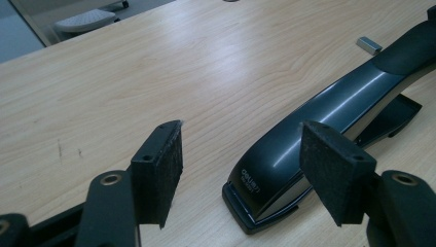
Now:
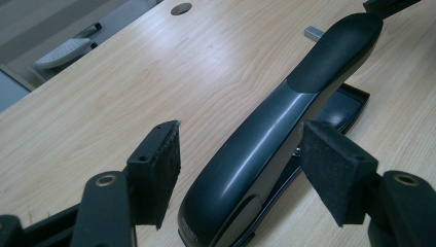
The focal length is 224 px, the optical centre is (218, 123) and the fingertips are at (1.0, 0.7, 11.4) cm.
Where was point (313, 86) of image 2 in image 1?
[400, 69]
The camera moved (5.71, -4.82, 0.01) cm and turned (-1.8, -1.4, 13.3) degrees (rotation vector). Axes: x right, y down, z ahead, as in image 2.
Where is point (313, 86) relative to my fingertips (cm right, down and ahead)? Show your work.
Match in image 1: (400, 69)
Lens distortion: small
Corrected for the turn = (400, 69) rotated by (1.8, 1.4, -13.3) degrees = (393, 18)
Shift in x = 393 - 313 = 80 px
Pixels from centre = 393 - 218 = 175 px
Depth = (focal length · move right - pixels from centre · move ahead) / shift = (224 · 5.71 - 175 · 0.01) / 80 = (1279.04 - 1.75) / 80 = 1277.29 / 80 = 16.0 cm
Right of the camera = (x - centre x) · depth / focal length = (313 - 218) · 16.0 / 224 = 6.8 cm
Down from the camera = (y - centre y) · depth / focal length = (86 - 123) · 16.0 / 224 = -2.6 cm
From the fingertips = (right, down, depth) - fingertips = (6.8, -2.6, 16.0) - (1.0, 0.7, 11.4) = (5.8, -3.3, 4.6) cm
Between the fingers? no
